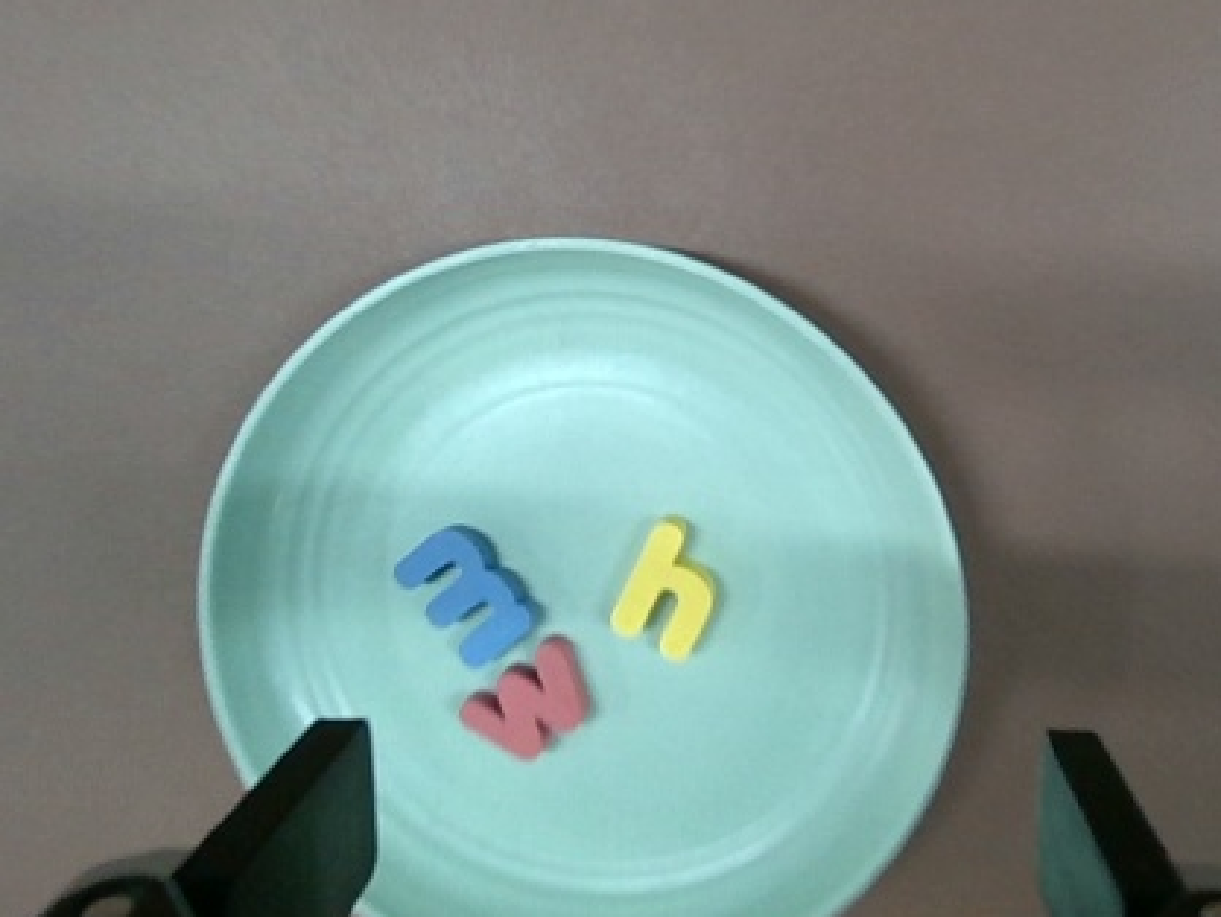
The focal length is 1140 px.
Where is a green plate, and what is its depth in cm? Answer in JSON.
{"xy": [553, 395], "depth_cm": 30.4}
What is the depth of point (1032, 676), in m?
0.308
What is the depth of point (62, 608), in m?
0.325
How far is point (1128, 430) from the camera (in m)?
0.299
